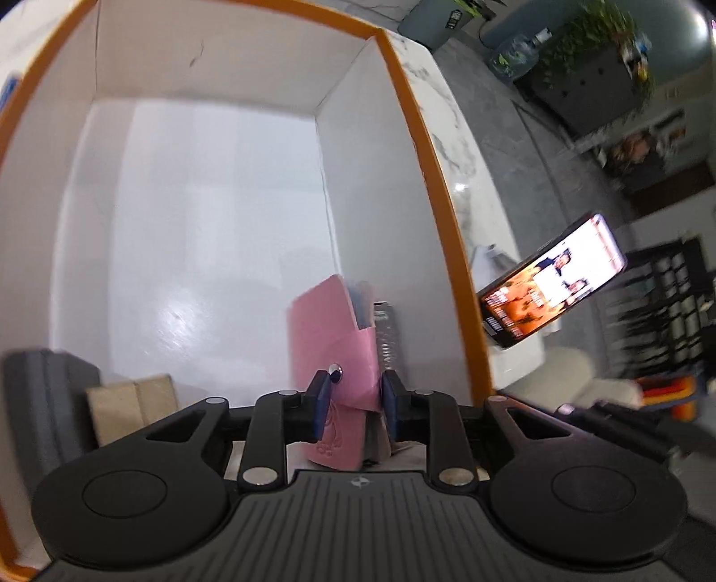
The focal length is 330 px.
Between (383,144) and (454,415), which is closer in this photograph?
(454,415)

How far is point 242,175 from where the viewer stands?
0.24 m

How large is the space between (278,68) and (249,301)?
7.70 inches

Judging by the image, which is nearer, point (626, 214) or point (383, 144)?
point (383, 144)

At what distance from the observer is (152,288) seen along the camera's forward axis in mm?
184

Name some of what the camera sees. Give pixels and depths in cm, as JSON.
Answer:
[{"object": "box", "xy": [441, 215], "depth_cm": 17.9}]

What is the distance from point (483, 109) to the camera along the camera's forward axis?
1.52m

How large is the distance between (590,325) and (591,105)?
6.737 ft

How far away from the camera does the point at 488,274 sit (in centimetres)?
37.2

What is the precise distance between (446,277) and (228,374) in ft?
0.48

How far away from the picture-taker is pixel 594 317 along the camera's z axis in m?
1.74

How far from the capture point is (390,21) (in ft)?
4.35

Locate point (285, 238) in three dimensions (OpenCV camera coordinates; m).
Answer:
(-0.055, -0.046, 0.246)

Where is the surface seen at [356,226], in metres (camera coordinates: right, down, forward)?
(-0.001, -0.055, 0.248)

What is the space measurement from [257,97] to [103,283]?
20.6 centimetres

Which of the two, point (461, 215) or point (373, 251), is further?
point (461, 215)

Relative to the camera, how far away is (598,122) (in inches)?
90.06

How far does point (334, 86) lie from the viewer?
0.26m
